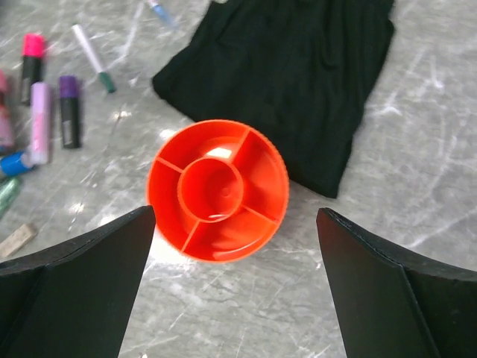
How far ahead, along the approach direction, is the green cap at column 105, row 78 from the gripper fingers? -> About 297 millimeters
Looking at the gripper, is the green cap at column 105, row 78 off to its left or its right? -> Left
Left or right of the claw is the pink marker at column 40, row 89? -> Left
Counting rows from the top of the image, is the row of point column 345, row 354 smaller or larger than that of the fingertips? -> Larger
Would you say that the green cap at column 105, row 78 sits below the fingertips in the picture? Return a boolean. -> False
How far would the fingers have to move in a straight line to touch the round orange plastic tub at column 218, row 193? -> About 228 millimeters
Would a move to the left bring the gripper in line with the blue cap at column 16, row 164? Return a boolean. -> True
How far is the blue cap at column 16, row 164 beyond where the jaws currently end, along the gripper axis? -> About 190 millimeters
